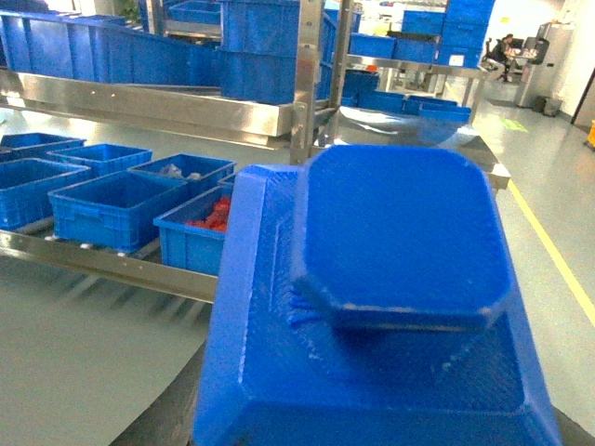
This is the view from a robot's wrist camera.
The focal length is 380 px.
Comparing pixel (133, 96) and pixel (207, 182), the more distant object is pixel (207, 182).
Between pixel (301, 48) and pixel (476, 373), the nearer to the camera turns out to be pixel (476, 373).
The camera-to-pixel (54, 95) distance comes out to 39.4 inches.
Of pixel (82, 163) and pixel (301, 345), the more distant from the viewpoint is pixel (82, 163).
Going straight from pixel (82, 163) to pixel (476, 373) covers 79.7 inches.
